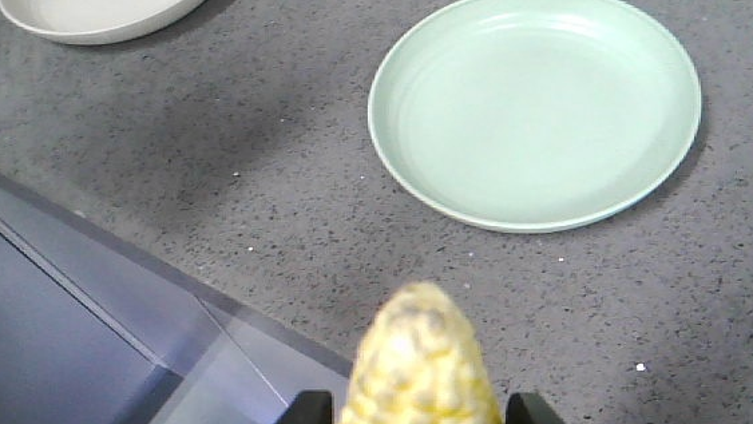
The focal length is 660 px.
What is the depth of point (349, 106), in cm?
45.0
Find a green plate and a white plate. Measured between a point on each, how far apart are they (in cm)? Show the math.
Green plate: at (534, 109), depth ~ 42.2 cm
White plate: at (79, 10), depth ~ 52.8 cm
Difference in the image plane ~ 36.0 cm
Depth difference = 52.8 - 42.2 = 10.6 cm
Distance = sqrt(difference in the image plane**2 + depth difference**2) = sqrt(36.0**2 + 10.6**2) = 37.5 cm
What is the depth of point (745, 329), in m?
0.339
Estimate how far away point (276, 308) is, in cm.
37.5
